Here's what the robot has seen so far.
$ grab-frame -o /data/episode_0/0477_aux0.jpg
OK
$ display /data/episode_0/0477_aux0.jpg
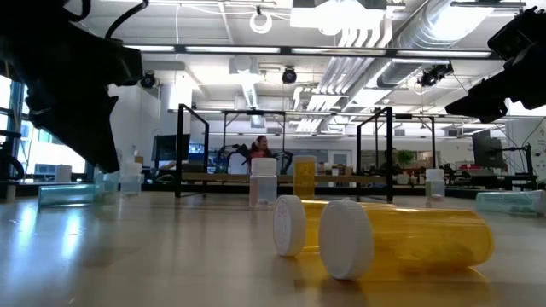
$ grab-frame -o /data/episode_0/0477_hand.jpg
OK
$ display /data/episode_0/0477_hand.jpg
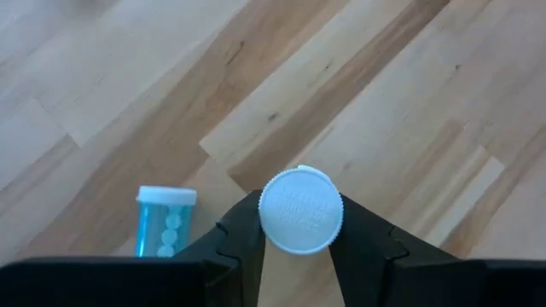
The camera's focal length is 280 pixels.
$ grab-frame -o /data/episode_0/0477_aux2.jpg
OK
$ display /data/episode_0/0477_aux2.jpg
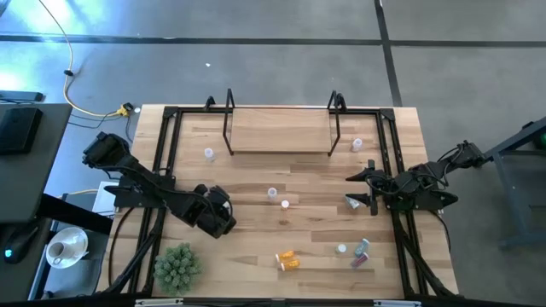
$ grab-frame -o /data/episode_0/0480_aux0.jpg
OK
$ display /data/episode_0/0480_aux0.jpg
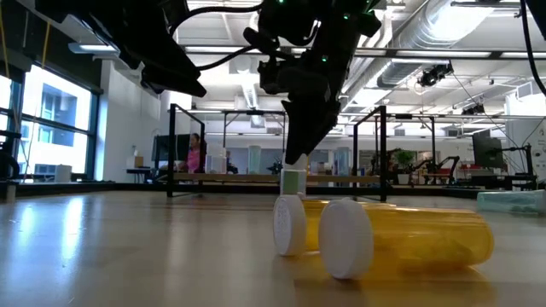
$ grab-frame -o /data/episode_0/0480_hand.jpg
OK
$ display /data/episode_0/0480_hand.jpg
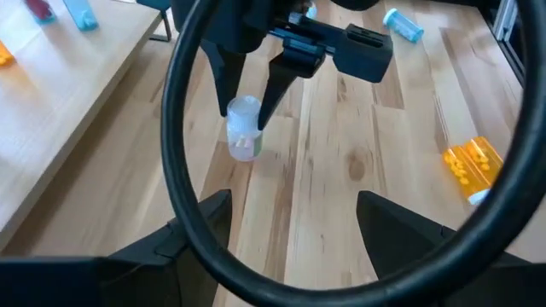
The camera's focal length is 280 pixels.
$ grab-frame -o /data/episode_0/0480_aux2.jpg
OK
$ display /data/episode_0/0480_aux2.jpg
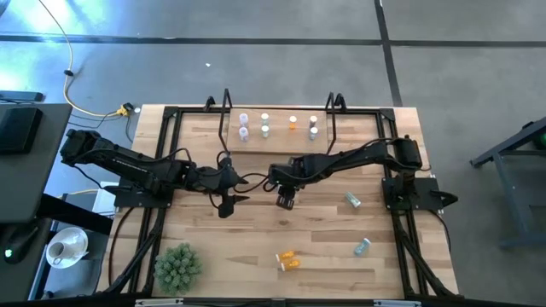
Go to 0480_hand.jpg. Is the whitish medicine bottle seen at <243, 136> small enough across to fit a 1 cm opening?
No
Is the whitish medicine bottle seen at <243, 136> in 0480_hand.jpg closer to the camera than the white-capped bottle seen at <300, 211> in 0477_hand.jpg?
No
